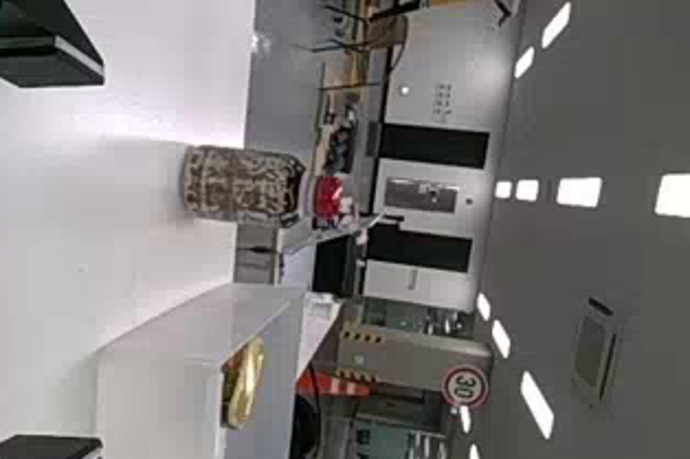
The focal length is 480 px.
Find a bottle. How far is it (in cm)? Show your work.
Location: (240, 183)
Edge pixels: (180, 179), (300, 192)
Size in the image = √((300 - 180)² + (192 - 179)²) = 121 px
Physical size ≈ 10.4 cm
Depth = focal length · physical size / size in the image = 480 · 10.4 / 121 = 41.3 cm
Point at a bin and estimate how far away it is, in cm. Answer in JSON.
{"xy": [154, 407], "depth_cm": 31.7}
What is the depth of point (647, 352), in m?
3.279
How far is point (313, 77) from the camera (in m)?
4.203
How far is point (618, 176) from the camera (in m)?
4.224
